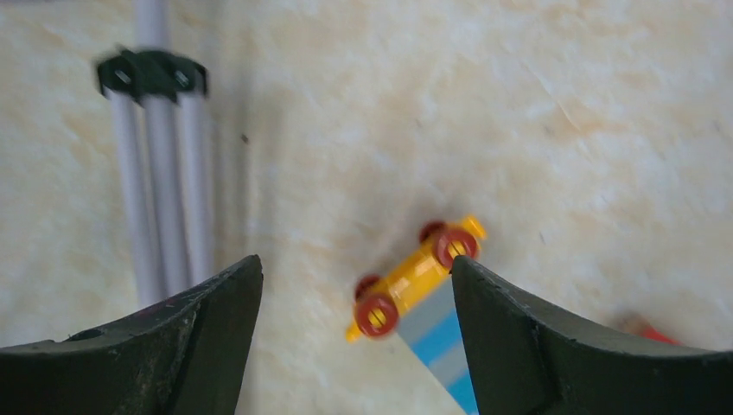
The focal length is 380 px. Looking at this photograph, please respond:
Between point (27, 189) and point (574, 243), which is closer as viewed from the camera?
point (574, 243)

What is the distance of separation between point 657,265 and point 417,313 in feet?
0.628

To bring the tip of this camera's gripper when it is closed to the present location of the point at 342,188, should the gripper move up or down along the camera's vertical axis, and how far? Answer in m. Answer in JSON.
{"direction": "up", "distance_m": 0.038}

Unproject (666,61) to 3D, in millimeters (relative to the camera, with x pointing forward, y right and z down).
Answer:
(288, 234, -115)

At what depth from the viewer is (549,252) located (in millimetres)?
285

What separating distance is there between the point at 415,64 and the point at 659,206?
218mm

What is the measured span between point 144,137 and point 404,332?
20.9cm

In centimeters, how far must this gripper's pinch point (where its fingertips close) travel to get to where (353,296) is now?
15.1

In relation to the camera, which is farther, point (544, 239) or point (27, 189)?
point (27, 189)

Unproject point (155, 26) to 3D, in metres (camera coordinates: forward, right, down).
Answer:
(0.236, -0.135, -0.117)

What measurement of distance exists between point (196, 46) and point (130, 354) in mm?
314

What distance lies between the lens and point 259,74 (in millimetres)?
307

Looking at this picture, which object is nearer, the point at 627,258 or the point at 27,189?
the point at 627,258

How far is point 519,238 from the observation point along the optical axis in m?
0.287

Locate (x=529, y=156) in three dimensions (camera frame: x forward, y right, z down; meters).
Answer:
(0.290, 0.127, -0.042)

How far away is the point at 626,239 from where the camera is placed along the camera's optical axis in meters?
0.282

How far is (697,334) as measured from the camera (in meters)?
0.275

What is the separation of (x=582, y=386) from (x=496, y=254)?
0.771 feet

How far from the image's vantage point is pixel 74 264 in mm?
308

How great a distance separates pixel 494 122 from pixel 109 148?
12.55 inches

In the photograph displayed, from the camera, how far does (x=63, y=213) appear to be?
311 mm

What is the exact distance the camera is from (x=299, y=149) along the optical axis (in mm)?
302

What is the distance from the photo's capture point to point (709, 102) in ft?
0.932

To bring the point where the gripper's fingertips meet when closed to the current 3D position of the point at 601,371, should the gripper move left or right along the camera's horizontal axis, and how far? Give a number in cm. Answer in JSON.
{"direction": "right", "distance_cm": 4.0}

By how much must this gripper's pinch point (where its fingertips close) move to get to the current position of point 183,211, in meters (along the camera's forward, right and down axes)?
(0.095, -0.116, -0.020)
